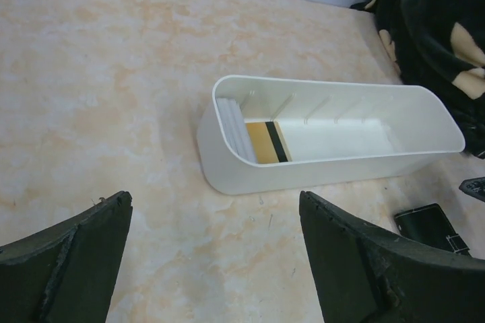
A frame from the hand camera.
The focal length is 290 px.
Rotate the picture 90 degrees anticlockwise: which edge, top or bottom, is the white tray seen at (x=367, y=131) now closer to? -> top
Suppose the robot wants the black card holder seen at (x=422, y=222) to leave its view as fast as possible. Should it rotate the camera right or left? -> left
